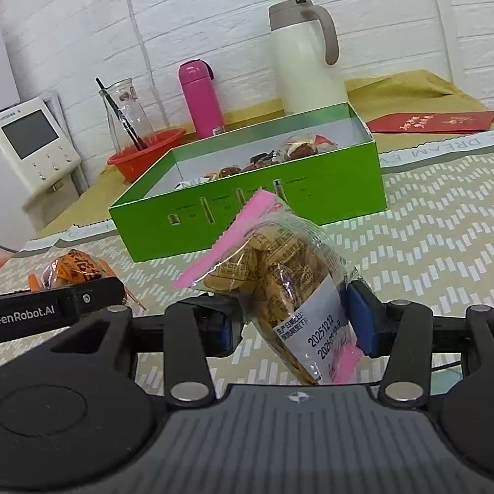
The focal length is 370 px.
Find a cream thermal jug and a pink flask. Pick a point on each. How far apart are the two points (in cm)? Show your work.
Cream thermal jug: pixel (304, 42), depth ≈ 63.5 cm
Pink flask: pixel (196, 75), depth ≈ 69.7 cm
Gap across the image ≈ 22.4 cm
Depth gap = 69.7 - 63.5 = 6.2 cm
Straight-line distance = √(gap across the image² + depth gap²) = √(22.4² + 6.2²) = 23.2 cm
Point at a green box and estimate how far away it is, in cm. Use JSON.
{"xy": [160, 221], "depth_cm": 34.8}
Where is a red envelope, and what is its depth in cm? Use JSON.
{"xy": [402, 121], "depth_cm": 58.9}
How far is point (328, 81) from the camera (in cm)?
66.4
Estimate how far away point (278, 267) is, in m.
0.12
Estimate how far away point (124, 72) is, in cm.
77.5
